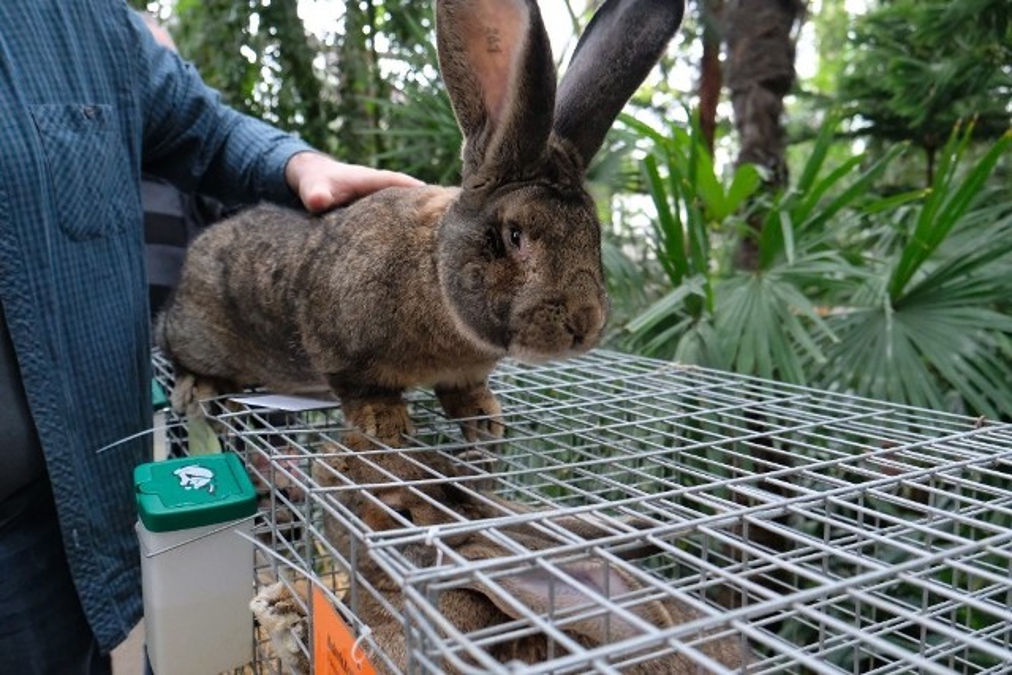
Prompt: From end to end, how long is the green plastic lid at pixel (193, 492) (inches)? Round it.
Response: About 4 in.

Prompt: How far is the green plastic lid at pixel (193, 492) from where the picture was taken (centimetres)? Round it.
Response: Estimated at 98 cm.

